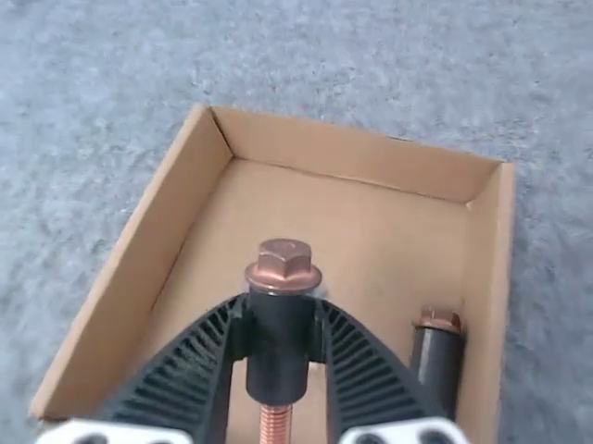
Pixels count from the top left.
Measured from the camera, the copper bolt at [283, 265] is 11 cm away.
A string stretched from the black sleeve at [277, 355] to the cardboard box at [352, 157] would measure 12 cm.
Pixel [196, 96] lies at a distance from the copper bolt at [283, 265] of about 19 cm.
The camera's distance to the black sleeve at [277, 355] comes out to 11 cm.
